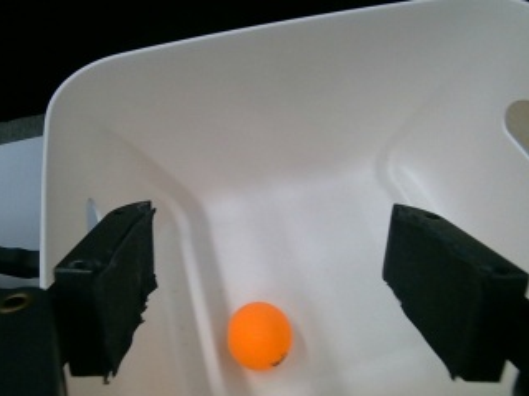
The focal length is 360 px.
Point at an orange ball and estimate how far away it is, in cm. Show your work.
Position in the image: (260, 334)
Opposite edges: (260, 302), (260, 370)
Size in the image = 370 - 302 = 68 px
Actual size ~ 4.0 cm
Distance from the camera = focal length * actual size / size in the image = 360 * 4.0 / 68 = 21.2 cm
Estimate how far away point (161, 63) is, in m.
0.18
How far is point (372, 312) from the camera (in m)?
0.25
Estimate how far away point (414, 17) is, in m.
0.21
